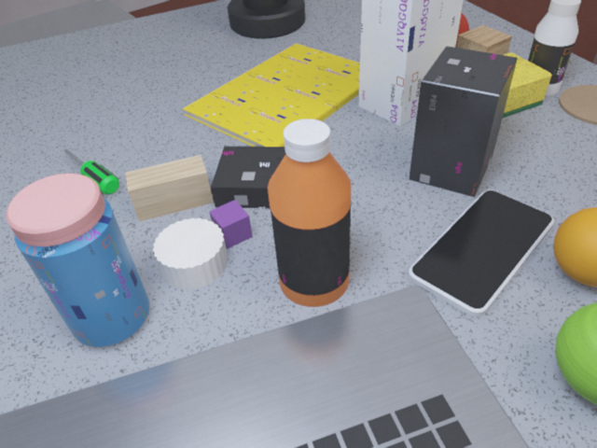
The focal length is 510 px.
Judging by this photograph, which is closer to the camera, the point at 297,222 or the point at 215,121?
the point at 297,222

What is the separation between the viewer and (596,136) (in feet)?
1.826

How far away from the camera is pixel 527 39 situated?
2.415 feet

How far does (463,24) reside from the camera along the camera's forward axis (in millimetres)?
665

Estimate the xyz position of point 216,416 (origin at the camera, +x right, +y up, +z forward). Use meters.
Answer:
(-0.054, -0.127, 0.335)

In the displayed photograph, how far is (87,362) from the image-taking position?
384mm

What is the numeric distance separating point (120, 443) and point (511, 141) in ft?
1.569

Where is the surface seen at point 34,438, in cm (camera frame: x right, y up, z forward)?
(-17.2, -13.9, 33.1)

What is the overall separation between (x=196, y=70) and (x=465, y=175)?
423 mm

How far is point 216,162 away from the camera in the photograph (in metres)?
0.559

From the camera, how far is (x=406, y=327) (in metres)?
0.377

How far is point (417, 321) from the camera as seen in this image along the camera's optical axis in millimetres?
380

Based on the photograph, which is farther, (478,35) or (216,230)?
(478,35)

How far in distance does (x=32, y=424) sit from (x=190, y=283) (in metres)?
0.149

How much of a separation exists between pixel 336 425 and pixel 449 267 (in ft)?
0.548

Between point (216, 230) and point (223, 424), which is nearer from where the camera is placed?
point (223, 424)

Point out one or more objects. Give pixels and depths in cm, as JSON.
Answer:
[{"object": "screwdriver", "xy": [98, 175], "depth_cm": 52.0}, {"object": "box", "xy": [460, 119], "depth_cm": 44.8}, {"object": "jar", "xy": [79, 258], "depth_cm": 32.5}, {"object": "bottle", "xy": [311, 217], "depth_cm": 34.2}]

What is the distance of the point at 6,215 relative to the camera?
1.047ft
